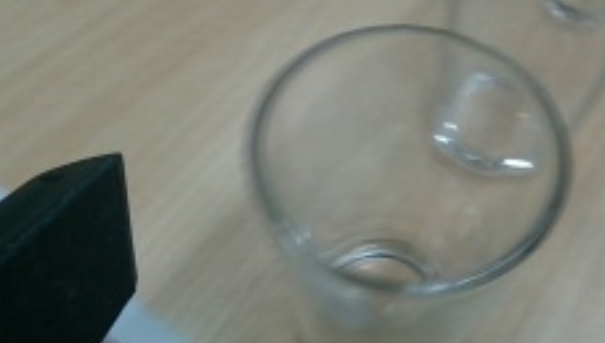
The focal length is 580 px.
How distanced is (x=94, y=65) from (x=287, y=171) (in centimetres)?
16.8

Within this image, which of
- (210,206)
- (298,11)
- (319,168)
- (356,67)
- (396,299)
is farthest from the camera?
(298,11)

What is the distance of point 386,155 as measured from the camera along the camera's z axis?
166 mm

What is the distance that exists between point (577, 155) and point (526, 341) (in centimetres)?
8.4

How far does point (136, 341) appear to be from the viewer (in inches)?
8.18

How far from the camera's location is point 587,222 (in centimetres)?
21.8

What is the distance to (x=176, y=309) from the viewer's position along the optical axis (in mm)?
213

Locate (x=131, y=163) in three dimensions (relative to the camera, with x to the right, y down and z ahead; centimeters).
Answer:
(-7.0, -0.3, 24.5)

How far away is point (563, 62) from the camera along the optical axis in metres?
0.167

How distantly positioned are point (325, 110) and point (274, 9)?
161 mm

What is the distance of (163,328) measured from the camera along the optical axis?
0.210m

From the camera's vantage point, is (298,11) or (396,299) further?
(298,11)

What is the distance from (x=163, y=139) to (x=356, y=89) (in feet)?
0.440

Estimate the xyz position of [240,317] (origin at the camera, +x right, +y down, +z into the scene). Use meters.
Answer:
(-0.022, 0.052, 0.210)

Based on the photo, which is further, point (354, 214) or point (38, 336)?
point (354, 214)

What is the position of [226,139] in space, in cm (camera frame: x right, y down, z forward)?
(-3.2, -1.4, 24.9)

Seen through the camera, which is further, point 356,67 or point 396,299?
point 356,67

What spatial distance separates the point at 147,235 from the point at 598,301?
17.2cm

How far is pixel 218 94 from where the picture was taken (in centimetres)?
26.1

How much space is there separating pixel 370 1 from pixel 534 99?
0.184m

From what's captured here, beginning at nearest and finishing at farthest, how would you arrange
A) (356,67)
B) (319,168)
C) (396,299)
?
(396,299) → (356,67) → (319,168)

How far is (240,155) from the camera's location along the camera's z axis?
9.61 inches

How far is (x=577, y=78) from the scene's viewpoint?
0.583 feet
